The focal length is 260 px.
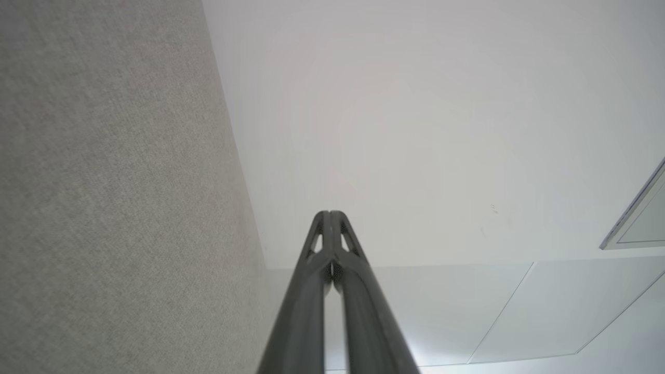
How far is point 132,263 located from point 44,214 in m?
0.069

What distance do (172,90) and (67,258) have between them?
159 millimetres

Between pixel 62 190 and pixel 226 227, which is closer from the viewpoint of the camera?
pixel 62 190

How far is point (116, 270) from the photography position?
16.5cm

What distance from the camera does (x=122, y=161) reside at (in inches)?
6.84

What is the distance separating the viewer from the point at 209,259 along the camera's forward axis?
28.7 centimetres

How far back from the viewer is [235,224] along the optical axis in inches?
14.53

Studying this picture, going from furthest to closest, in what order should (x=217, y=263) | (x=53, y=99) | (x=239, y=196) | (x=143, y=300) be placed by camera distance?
(x=239, y=196) → (x=217, y=263) → (x=143, y=300) → (x=53, y=99)

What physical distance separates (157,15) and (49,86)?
0.127 m

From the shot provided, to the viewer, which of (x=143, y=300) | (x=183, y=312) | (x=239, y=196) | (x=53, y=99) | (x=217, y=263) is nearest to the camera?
(x=53, y=99)

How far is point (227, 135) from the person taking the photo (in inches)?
14.21

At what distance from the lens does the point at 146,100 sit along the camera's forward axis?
0.648 ft

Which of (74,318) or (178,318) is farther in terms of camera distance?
(178,318)

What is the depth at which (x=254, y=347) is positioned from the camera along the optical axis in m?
0.442

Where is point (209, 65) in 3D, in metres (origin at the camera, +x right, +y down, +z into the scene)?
(-0.148, -0.139, 0.310)

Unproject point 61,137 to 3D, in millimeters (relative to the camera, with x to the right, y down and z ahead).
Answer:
(-146, -23, 133)

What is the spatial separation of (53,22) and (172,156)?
0.390 feet

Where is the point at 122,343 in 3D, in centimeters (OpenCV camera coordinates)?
(-14.3, 11.3, 16.9)

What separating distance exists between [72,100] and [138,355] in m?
0.181

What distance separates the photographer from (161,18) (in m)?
0.218

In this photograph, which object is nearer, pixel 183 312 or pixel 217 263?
pixel 183 312

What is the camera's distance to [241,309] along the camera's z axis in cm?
38.5

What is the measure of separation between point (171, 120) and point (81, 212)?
0.365 ft
